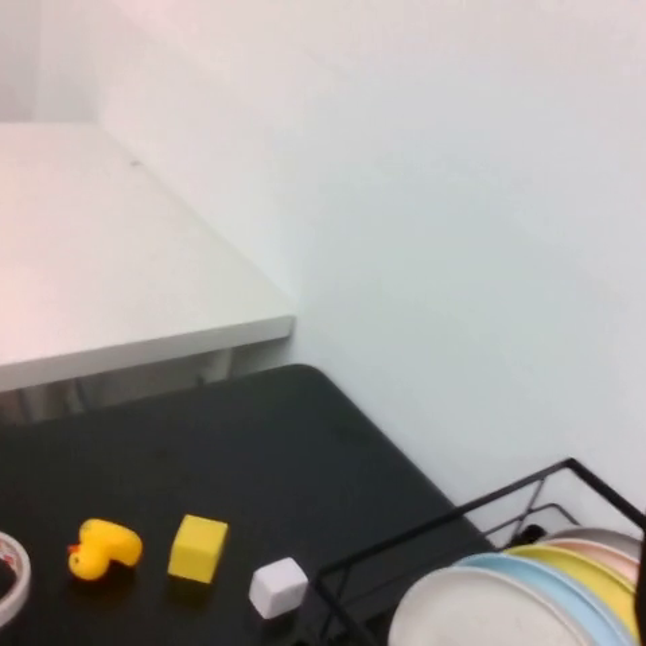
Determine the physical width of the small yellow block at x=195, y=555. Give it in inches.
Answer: 1.5 in
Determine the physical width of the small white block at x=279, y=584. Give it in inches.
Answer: 1.9 in
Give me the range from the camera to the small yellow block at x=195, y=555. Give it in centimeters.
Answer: 66.0 cm
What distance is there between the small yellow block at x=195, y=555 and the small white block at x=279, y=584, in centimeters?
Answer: 7.2 cm
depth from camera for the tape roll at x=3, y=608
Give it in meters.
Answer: 0.591 m
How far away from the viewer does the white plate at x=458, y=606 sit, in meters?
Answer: 0.575 m
